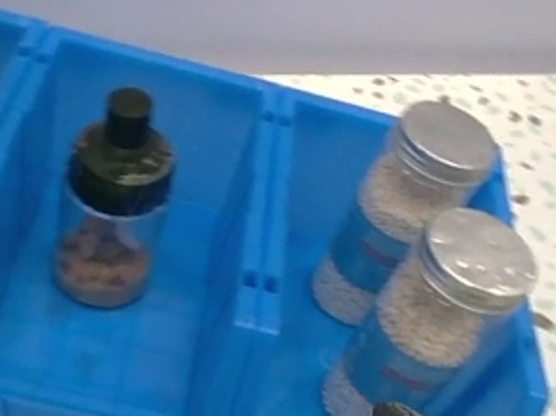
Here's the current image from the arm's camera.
- For a two-finger grasp, how wide is the small dark black-capped bottle? Give it in mm. No need to be exact. Just the number.
= 57
- Can you tell how far the blue three-part bin is from the camera? Give it in mm. No need to be exact. Just the number.
= 443
- Tell me the distance from the camera to the small dark black-capped bottle. Give it in mm. No need to be exact. Just the number.
= 396
